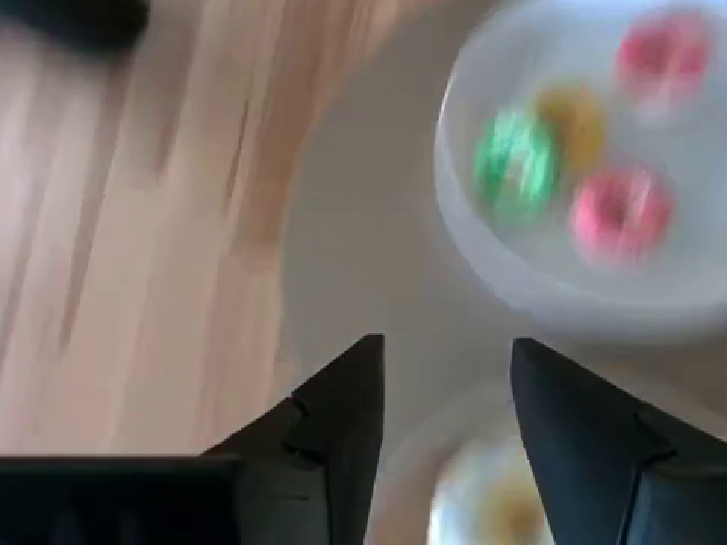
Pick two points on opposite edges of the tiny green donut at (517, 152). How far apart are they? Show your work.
Actual size ≈ 4.6 cm
Edge pixels: (473, 165), (558, 165)
Size in pixels = 558 - 473 = 85 px
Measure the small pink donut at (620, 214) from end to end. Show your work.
Actual size ≈ 5.1 cm
Edge pixels: (574, 208), (670, 220)
Size in pixels = √((670 - 574)² + (220 - 208)²) = 97 px
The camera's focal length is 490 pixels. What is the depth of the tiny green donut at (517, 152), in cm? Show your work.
Distance from the camera = focal length × actual size / size in pixels = 490 × 4.6 / 85 = 26.5 cm
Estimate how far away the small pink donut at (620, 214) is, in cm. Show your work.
Distance from the camera = focal length × actual size / size in pixels = 490 × 5.1 / 97 = 25.8 cm
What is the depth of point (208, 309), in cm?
29.3
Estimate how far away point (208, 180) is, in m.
0.310
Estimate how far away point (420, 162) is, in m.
0.291
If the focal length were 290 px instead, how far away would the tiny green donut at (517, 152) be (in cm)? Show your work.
Distance from the camera = focal length × actual size / size in pixels = 290 × 4.6 / 85 = 15.7 cm
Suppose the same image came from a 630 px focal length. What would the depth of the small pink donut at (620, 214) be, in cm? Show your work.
Distance from the camera = focal length × actual size / size in pixels = 630 × 5.1 / 97 = 33.1 cm
